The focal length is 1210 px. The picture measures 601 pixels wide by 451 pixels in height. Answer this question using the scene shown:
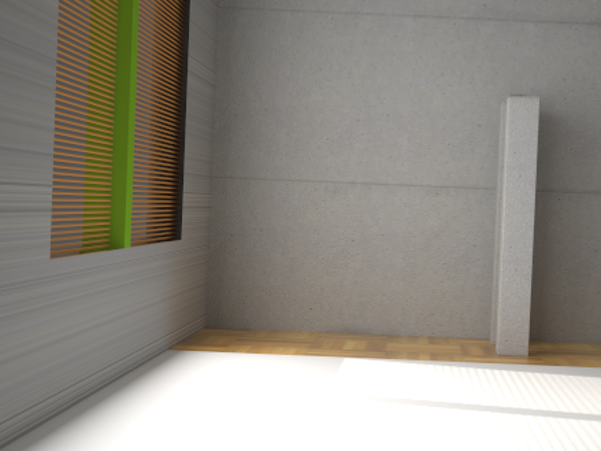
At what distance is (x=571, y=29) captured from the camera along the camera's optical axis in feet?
28.2

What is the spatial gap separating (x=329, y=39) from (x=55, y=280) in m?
4.17

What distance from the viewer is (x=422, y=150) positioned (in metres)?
8.72

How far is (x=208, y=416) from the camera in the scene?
5.29 m

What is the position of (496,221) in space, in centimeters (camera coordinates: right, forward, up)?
(137, 839, 3)

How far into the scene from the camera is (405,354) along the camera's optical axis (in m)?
7.65

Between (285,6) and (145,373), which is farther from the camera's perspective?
(285,6)

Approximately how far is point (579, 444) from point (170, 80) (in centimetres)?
450

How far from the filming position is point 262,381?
6316 millimetres

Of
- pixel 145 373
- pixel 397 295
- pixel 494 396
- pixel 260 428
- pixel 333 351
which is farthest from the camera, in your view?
pixel 397 295

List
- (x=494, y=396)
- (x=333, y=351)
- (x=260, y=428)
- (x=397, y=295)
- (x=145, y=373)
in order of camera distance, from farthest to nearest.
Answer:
(x=397, y=295)
(x=333, y=351)
(x=145, y=373)
(x=494, y=396)
(x=260, y=428)

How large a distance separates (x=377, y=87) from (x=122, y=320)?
3212mm

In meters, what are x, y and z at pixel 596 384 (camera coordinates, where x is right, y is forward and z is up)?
(1.63, 6.55, -0.88)

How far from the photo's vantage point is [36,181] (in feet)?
15.7

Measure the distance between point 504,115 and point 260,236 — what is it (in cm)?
196

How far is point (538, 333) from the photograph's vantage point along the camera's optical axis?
28.4ft

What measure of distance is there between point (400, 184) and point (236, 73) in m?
1.43

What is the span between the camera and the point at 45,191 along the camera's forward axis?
4921 mm

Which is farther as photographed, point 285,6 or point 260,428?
point 285,6

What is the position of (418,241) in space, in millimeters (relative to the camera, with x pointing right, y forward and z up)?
(855, 8738, -119)

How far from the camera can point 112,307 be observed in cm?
609

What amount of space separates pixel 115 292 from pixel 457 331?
131 inches

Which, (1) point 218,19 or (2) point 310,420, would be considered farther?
(1) point 218,19
